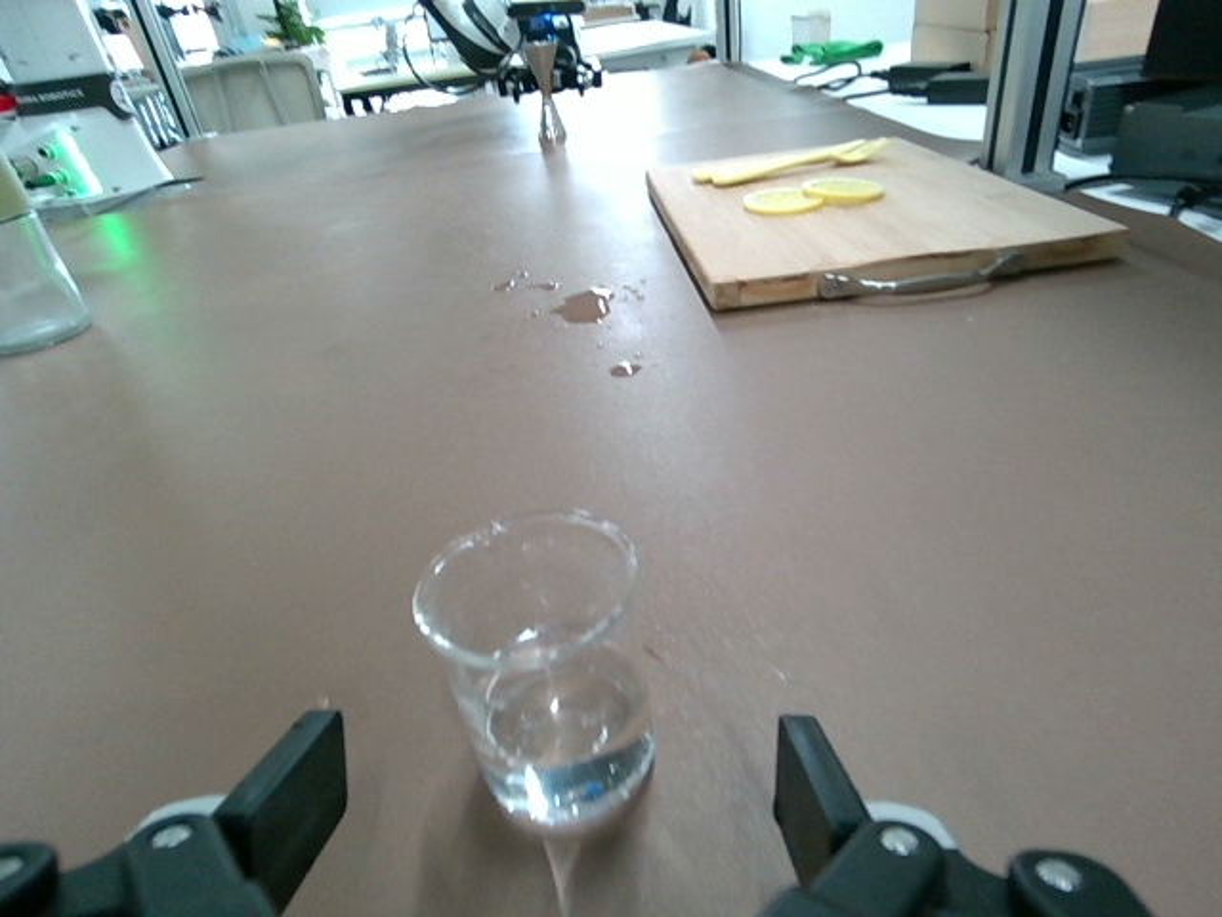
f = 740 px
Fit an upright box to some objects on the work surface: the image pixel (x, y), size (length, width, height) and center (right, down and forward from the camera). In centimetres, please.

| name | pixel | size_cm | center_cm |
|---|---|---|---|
| clear drinking glass | [531, 619] | [6.9, 5.1, 4.8] | [-1.8, 4.9, 18.4] |

